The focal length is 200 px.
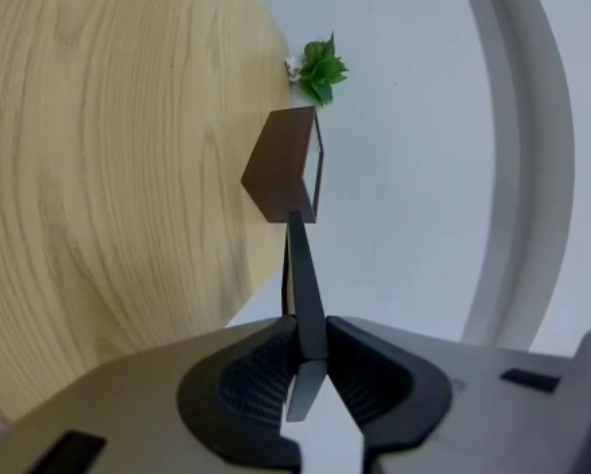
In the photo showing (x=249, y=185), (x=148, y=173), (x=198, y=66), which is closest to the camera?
(x=148, y=173)

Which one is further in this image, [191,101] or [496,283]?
[496,283]

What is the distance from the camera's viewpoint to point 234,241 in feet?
0.984

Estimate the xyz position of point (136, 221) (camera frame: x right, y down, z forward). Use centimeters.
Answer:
(-13.4, -1.0, 14.9)

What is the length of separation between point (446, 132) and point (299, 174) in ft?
1.625

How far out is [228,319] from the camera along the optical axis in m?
0.286

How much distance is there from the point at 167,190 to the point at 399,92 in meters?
0.615

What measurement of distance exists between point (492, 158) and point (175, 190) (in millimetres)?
769

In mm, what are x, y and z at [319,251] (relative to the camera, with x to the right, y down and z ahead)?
(74, 44, 622)

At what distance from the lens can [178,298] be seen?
19.7 centimetres

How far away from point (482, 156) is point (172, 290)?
2.533 ft

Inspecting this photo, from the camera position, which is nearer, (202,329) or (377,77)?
(202,329)

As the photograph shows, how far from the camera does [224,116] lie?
250mm

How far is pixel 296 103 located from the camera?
0.517 metres

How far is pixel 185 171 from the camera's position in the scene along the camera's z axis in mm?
198

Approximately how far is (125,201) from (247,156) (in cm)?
21.4

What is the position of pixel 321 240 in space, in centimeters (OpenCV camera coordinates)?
(7.7, 1.1, 61.2)

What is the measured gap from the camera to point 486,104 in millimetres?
383

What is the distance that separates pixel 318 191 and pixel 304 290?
12.88 inches

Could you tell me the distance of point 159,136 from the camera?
160 mm

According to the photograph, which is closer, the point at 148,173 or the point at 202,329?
the point at 148,173

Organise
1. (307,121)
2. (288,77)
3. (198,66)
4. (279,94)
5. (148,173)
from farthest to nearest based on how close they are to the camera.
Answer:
1. (288,77)
2. (279,94)
3. (307,121)
4. (198,66)
5. (148,173)

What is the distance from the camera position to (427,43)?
378mm
